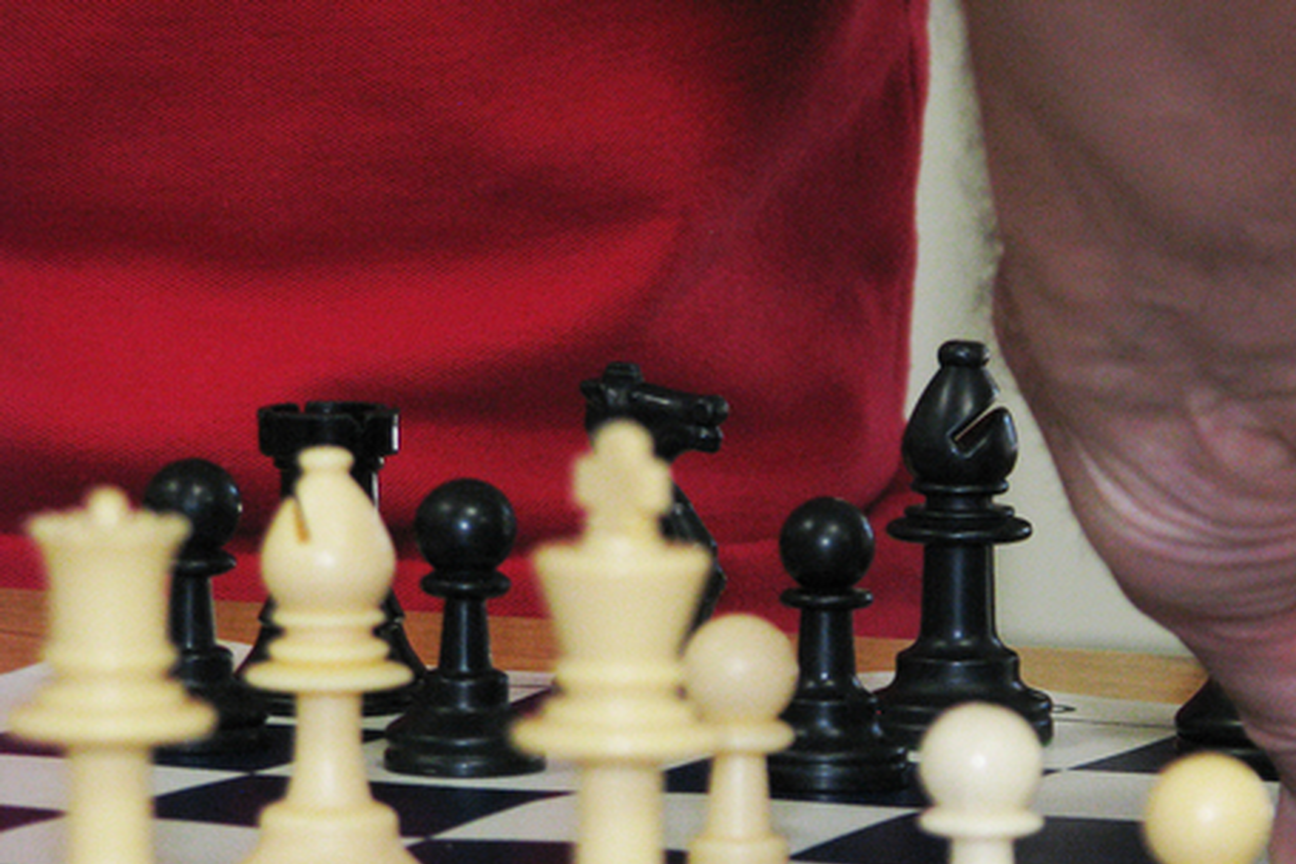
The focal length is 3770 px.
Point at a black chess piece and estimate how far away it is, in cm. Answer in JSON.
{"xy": [959, 552], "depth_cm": 76.6}
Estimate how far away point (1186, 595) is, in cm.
57.2
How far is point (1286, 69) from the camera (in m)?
0.509
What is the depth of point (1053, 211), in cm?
53.9
